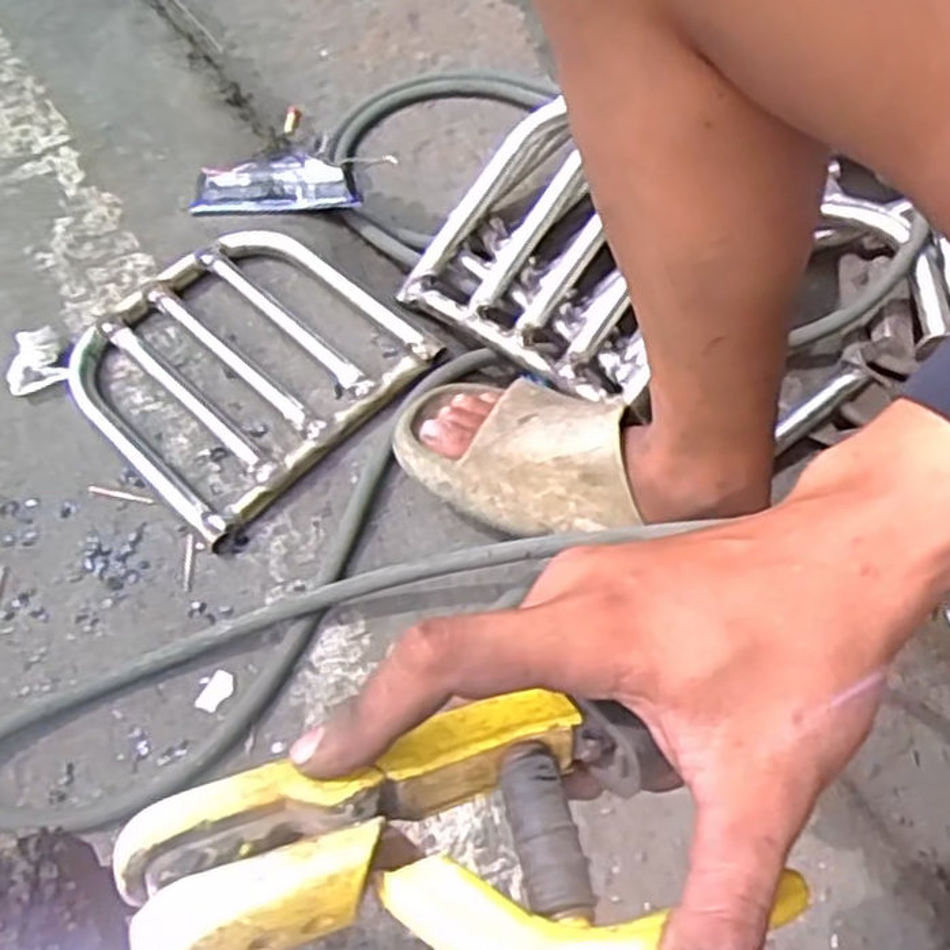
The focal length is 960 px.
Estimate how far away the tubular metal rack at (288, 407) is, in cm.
79.0
